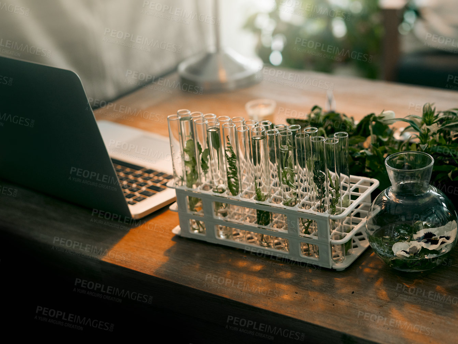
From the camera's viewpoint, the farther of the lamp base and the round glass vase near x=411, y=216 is the lamp base.
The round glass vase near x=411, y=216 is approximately 103 millimetres in width.
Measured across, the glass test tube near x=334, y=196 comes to 16 millimetres.
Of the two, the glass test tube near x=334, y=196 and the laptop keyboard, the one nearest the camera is the glass test tube.
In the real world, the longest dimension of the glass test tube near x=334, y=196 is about 147 millimetres.
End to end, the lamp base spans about 176 millimetres.
